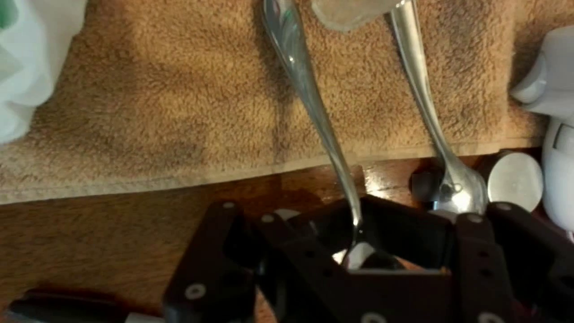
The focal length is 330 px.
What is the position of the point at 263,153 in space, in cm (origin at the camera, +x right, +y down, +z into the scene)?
(-1.4, -0.5, 17.5)

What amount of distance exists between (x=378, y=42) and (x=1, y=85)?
16.8 cm

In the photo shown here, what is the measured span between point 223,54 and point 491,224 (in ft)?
0.46

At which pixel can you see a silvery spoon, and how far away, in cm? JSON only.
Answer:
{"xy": [310, 89], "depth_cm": 16.9}

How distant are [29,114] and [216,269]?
0.279 feet

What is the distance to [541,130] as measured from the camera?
21.5 cm

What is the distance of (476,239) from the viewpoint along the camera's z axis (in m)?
0.10

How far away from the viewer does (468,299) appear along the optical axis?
75mm

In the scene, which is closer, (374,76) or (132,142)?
(132,142)

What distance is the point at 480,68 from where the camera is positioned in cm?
18.5

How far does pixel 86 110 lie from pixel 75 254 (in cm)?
7.2

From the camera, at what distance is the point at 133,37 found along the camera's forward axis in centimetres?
15.7

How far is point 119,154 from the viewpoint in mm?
159

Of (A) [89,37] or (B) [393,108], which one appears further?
(B) [393,108]

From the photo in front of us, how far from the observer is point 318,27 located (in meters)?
0.18

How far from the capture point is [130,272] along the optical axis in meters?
0.17

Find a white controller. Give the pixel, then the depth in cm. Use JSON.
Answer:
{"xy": [561, 180], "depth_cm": 20.3}

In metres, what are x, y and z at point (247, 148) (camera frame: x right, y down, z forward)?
(-0.022, -0.008, 0.171)
